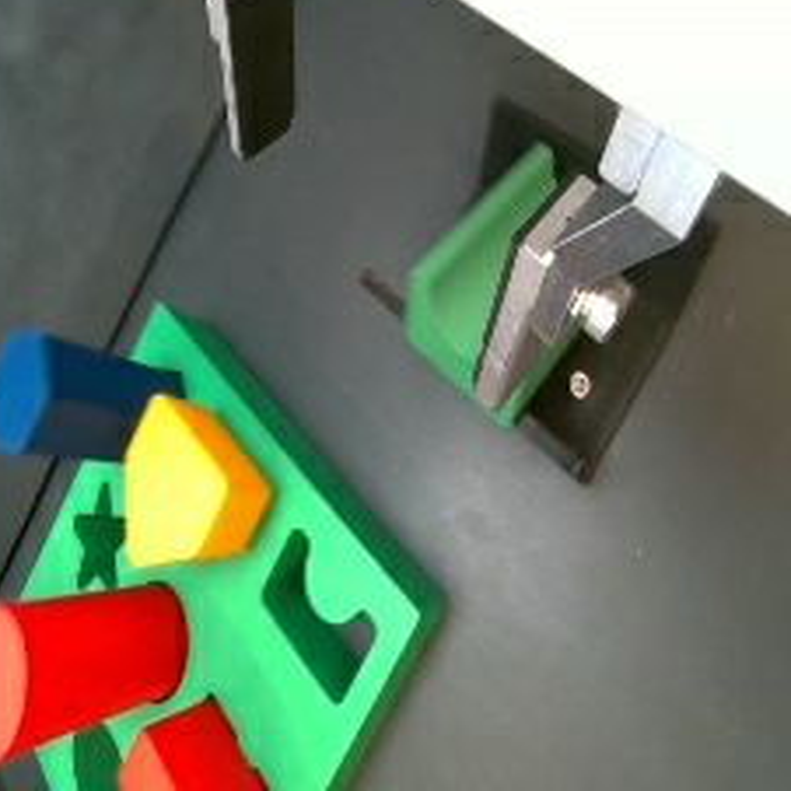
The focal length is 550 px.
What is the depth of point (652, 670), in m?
0.257
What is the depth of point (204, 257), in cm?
42.5
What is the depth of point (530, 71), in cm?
33.0
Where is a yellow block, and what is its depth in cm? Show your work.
Pixel: (190, 491)
Edges: (127, 481), (267, 481)
Span in the image = 267 - 127 = 140 px
True span ≈ 7.3 cm
Depth = focal length * true span / span in the image = 550 * 7.3 / 140 = 28.7 cm
